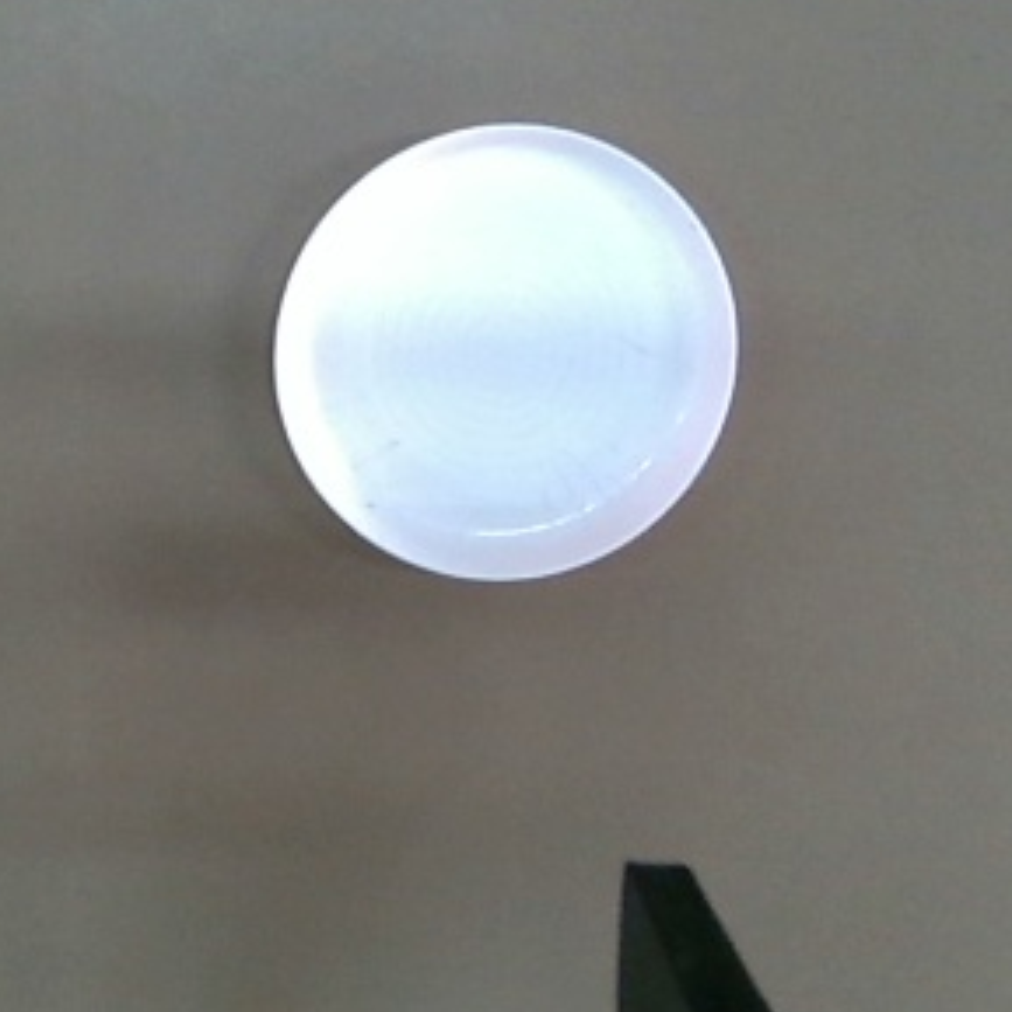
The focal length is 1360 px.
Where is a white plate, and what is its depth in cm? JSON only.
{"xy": [506, 323], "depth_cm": 55.5}
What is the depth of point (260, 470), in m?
0.56
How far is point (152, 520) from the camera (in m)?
0.57
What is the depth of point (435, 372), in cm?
55.8
